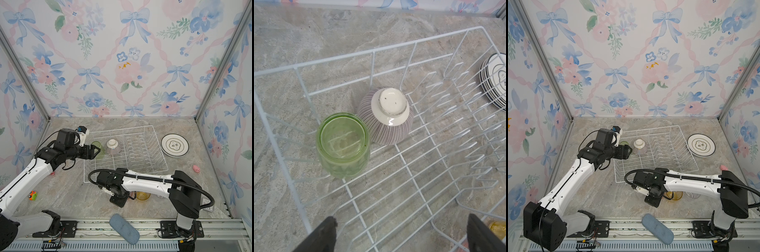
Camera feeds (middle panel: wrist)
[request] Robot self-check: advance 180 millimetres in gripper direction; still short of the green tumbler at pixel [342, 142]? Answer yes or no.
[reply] no
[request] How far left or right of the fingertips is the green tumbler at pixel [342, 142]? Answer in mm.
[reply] left by 67 millimetres
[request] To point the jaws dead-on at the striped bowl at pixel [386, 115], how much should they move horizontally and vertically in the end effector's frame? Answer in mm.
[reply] left by 17 millimetres, up by 3 millimetres
